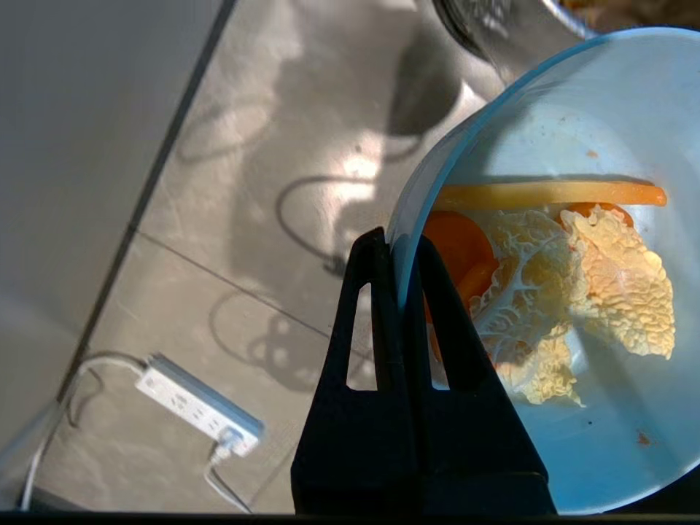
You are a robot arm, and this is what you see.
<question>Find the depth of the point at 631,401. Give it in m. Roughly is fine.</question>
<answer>0.15 metres</answer>
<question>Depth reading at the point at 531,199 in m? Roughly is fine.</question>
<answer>0.15 metres</answer>
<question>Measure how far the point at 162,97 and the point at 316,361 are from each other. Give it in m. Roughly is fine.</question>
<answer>0.43 metres</answer>
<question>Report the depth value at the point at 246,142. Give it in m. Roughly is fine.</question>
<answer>0.59 metres</answer>
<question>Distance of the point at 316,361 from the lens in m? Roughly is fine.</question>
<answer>0.71 metres</answer>
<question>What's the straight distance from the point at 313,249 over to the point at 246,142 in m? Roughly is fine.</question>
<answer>0.16 metres</answer>
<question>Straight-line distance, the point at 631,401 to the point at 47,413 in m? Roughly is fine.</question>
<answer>0.72 metres</answer>
